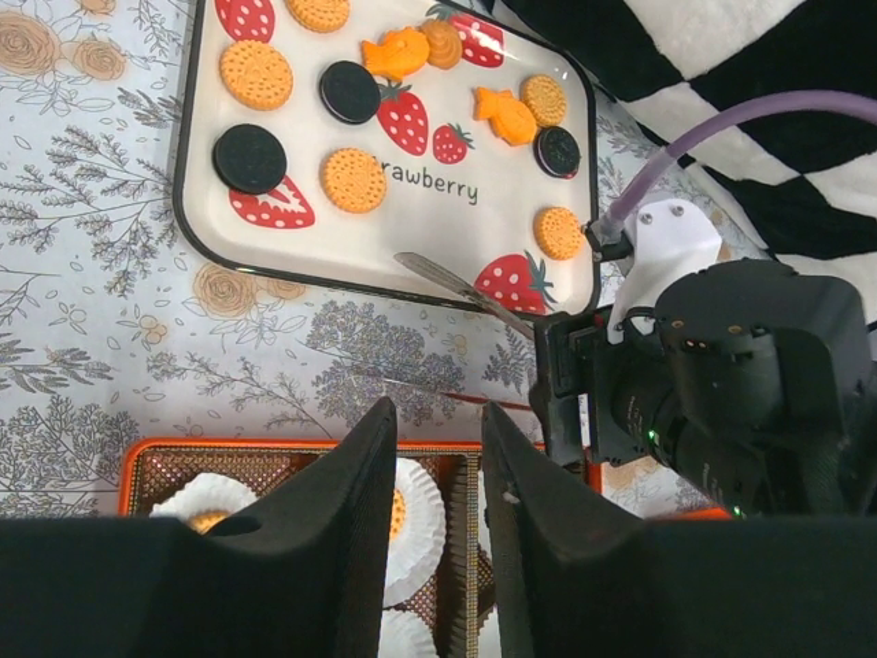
Give the lateral move that would center the gripper on the strawberry tray @ 469,226. Use millimetres. Positive means left.

-18

how much distance between gripper fingers and the cookies @ 354,180
Use millimetres.

318

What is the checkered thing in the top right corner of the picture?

It's a fluffy piece of fabric with a black and white checkered pattern.

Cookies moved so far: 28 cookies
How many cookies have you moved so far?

I have moved 28 cookies so far.

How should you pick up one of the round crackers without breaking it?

I should grip it lightly by its edges and lift it slowly, since it could crumble if squeezed hard.

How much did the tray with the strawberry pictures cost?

I can't tell its price from the photo.

